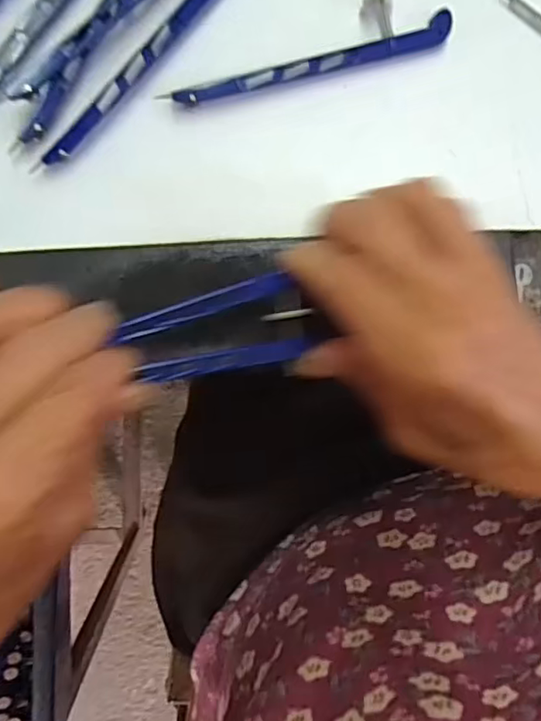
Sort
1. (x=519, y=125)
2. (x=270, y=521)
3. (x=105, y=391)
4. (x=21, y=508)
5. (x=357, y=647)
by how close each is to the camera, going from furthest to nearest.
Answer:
(x=270, y=521) → (x=519, y=125) → (x=357, y=647) → (x=105, y=391) → (x=21, y=508)

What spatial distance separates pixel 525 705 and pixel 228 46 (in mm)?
270

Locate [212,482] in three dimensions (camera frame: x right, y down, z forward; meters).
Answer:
(-0.034, 0.072, 0.343)

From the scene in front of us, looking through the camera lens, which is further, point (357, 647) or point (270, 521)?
point (270, 521)

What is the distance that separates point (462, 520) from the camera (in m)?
0.273

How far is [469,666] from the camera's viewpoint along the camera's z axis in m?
0.210

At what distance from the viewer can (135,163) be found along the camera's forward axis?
237mm

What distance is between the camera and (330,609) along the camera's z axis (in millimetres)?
244

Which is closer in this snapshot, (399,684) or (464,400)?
(464,400)

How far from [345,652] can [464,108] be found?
9.07 inches

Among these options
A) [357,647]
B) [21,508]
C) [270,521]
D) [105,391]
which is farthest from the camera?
[270,521]

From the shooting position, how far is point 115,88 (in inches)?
9.20

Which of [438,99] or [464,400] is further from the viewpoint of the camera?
[438,99]

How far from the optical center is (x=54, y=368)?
17.1cm

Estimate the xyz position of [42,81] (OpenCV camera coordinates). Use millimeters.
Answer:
(-87, -107, 227)

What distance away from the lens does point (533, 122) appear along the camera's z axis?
248 mm

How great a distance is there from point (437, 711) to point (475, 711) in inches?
0.55

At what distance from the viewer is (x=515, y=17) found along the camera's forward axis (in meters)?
0.246

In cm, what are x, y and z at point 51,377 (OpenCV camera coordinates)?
(-6.3, 0.5, 17.1)

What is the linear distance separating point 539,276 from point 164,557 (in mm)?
278

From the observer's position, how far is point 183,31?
0.236m

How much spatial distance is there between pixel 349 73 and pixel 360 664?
0.238m

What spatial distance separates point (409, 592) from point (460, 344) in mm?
130
